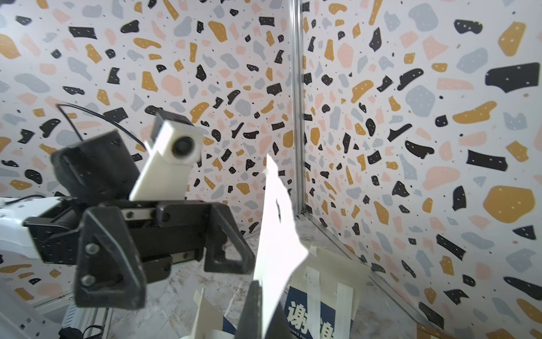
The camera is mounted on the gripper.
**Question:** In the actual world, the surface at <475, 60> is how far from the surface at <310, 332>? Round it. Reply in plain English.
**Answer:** Measured in 3D, the distance from the surface at <475, 60> to the surface at <310, 332> is 52 centimeters.

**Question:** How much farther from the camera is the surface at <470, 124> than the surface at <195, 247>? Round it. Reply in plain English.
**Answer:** The depth gap between the surface at <195, 247> and the farther surface at <470, 124> is 17 centimeters.

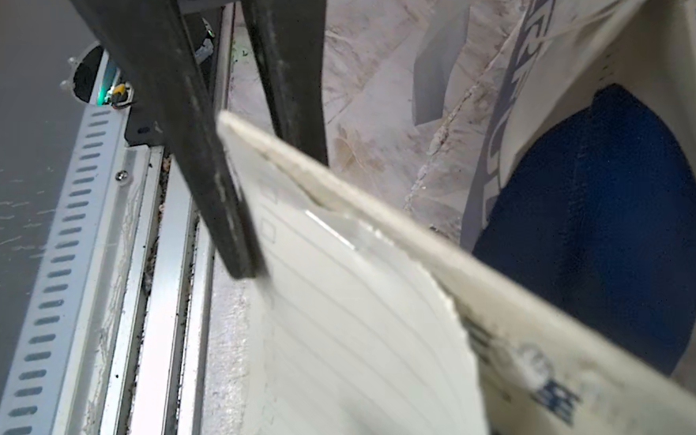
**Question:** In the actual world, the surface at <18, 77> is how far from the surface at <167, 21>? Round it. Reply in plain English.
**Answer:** Measured in 3D, the distance from the surface at <18, 77> to the surface at <167, 21> is 50 centimeters.

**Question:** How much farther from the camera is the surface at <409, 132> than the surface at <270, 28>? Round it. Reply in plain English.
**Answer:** The depth gap between the surface at <270, 28> and the farther surface at <409, 132> is 30 centimeters.

